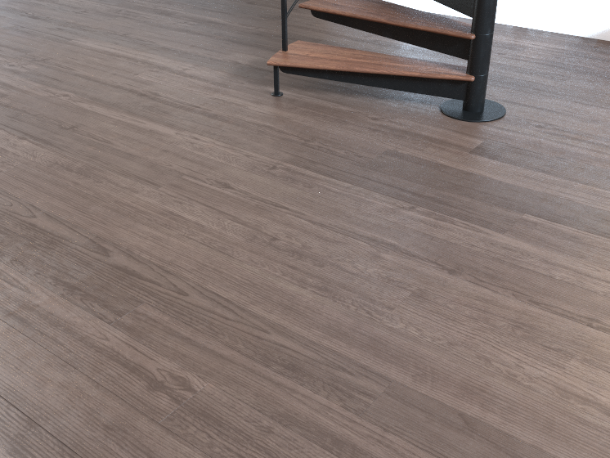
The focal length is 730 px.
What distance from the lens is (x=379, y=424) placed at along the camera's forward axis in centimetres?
174

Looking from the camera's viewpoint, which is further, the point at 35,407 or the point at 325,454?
the point at 35,407

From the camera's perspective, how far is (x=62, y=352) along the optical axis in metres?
1.97

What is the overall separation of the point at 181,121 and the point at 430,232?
1431 mm

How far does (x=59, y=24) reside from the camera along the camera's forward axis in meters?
4.85

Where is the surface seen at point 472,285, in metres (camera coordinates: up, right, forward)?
(-0.17, 0.51, 2.23)

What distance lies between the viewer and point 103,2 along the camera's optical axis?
17.6 ft

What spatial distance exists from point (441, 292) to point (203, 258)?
77cm

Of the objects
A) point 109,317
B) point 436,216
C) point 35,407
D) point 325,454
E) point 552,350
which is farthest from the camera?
point 436,216

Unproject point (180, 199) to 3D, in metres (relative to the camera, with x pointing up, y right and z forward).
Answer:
(0.11, -0.47, 2.72)

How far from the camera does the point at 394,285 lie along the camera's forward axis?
7.34 feet

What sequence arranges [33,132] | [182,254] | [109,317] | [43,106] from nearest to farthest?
[109,317], [182,254], [33,132], [43,106]

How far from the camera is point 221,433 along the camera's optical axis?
5.65ft

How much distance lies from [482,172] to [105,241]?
1.48 m

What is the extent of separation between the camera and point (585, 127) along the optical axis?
3.26 meters

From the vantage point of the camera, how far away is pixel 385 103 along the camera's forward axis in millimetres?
3540

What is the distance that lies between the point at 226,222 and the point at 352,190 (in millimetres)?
521

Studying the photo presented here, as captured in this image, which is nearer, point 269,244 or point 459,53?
point 269,244

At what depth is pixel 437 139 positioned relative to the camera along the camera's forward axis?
317cm

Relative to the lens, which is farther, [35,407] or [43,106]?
[43,106]

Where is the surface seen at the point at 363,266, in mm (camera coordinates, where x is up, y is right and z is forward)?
(-119, 186, 2326)

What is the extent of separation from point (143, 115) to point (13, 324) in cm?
159

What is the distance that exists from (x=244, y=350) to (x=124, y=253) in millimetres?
659
